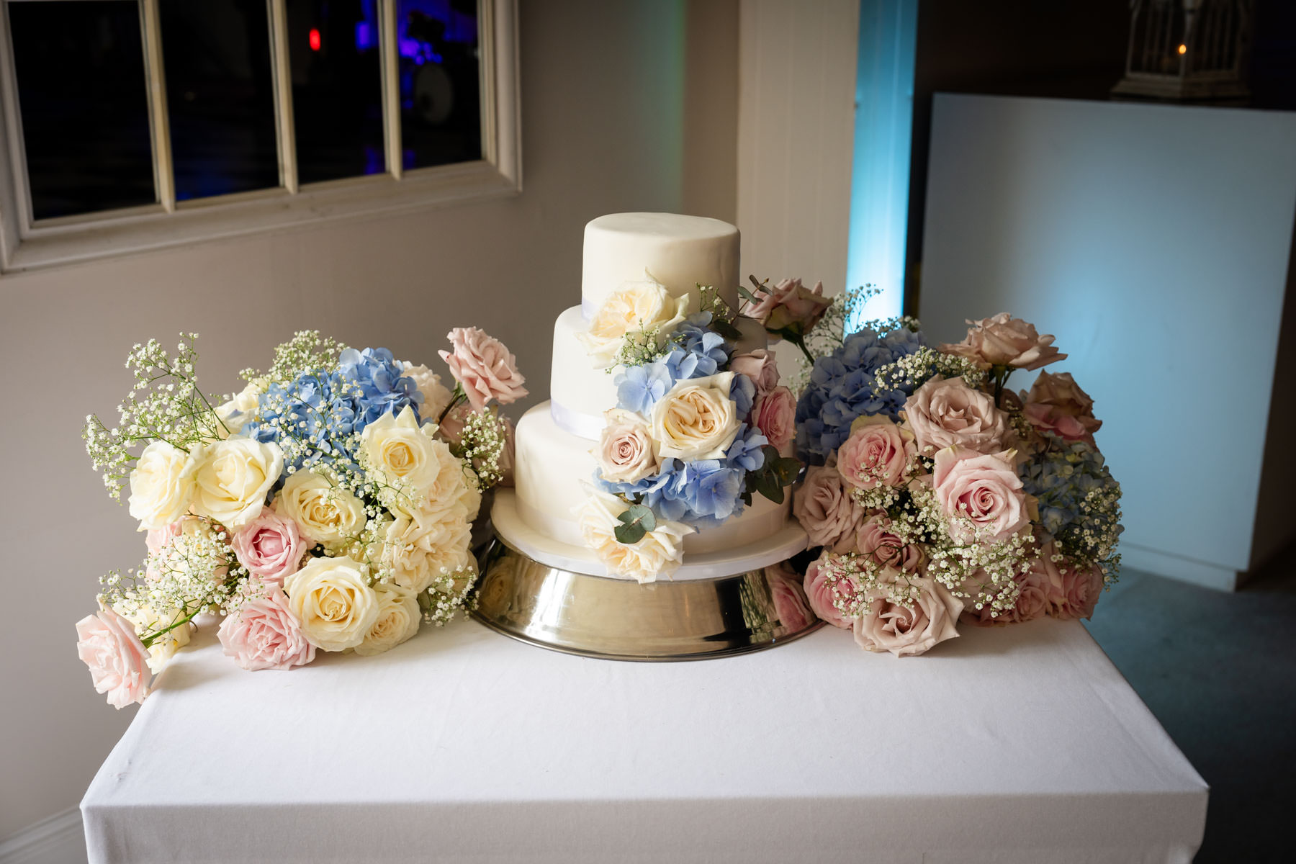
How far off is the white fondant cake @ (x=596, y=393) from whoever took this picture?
151 centimetres
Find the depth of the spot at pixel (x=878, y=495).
154 centimetres
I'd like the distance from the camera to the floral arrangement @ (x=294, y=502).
150 centimetres
